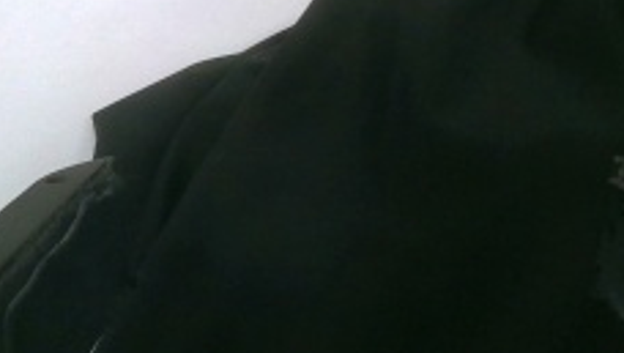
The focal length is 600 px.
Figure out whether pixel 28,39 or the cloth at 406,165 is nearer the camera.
the cloth at 406,165
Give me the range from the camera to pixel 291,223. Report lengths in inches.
5.9 in
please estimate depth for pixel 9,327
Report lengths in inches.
2.6 in
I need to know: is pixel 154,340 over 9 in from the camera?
no
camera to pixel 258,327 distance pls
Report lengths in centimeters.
13.9 cm
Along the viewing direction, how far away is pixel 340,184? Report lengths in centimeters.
15.7 cm
